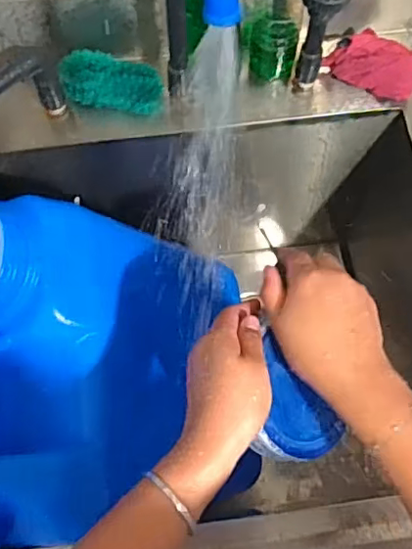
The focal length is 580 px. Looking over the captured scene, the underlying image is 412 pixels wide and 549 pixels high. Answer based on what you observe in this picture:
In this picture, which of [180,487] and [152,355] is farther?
[152,355]

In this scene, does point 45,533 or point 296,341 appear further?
point 45,533

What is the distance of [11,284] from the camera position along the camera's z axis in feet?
1.708

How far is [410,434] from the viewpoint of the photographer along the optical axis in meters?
0.376

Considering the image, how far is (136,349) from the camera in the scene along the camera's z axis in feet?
1.890

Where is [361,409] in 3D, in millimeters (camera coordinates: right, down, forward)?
(107, 93, 392)

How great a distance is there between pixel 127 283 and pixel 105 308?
1.41 inches

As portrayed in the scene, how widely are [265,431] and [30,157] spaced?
46.5cm

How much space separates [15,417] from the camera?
51.1cm

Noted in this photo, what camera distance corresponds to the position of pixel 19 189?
727 mm

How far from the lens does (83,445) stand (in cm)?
51.9

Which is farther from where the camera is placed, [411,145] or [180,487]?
[411,145]

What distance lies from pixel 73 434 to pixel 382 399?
0.917 feet

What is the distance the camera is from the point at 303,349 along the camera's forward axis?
0.418 m

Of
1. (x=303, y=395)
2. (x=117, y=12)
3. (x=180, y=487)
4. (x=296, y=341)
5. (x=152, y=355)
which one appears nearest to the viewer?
(x=180, y=487)

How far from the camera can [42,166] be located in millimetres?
725

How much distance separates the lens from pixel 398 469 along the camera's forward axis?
1.231ft

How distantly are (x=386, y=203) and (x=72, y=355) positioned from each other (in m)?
0.458

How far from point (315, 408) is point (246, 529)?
11.15 inches

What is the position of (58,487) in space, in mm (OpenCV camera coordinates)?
(-130, 188, 504)

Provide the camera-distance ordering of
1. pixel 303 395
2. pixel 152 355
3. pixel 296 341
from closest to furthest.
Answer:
pixel 296 341 → pixel 303 395 → pixel 152 355

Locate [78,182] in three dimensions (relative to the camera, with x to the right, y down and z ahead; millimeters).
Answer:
(-163, -117, 744)

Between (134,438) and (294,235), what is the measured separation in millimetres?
571
